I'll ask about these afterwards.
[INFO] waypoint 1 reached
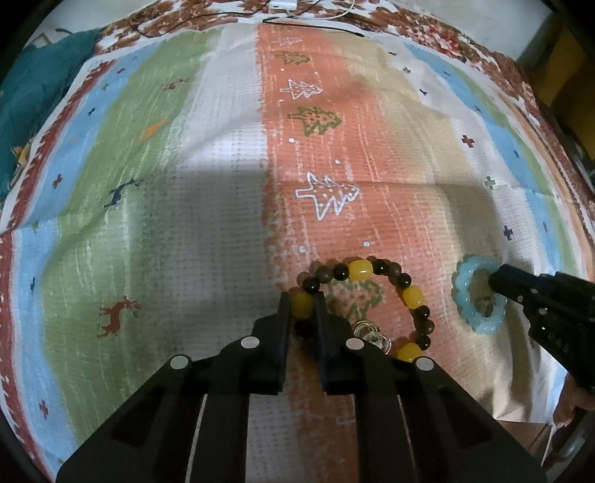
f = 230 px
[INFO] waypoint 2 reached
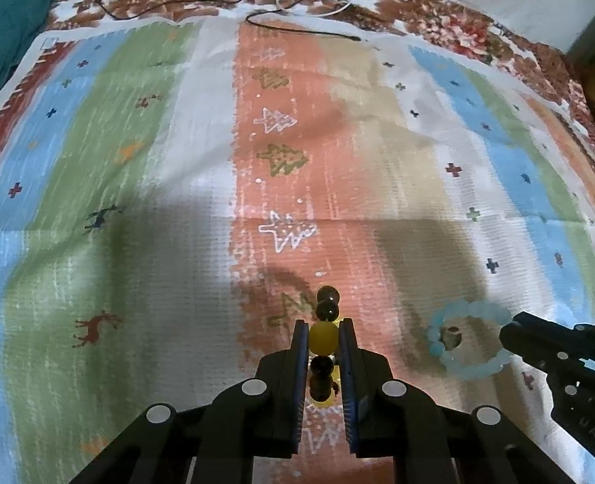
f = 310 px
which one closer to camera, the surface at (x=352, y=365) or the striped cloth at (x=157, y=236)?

The surface at (x=352, y=365).

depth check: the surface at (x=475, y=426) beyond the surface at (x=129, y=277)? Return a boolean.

False

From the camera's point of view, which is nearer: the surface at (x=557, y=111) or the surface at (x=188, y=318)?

The surface at (x=188, y=318).

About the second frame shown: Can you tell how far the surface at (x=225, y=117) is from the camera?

Approx. 28.4 cm.

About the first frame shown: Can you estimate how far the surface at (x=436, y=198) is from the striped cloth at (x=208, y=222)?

Approx. 17.0 cm.

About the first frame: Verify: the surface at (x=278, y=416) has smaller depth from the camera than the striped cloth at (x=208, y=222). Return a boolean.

True

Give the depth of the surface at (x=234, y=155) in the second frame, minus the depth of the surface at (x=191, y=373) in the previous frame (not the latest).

18.8 cm.

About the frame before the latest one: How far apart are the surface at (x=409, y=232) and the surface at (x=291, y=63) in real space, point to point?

Approx. 23.0 cm.

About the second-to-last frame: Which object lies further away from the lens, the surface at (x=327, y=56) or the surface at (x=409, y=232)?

The surface at (x=327, y=56).

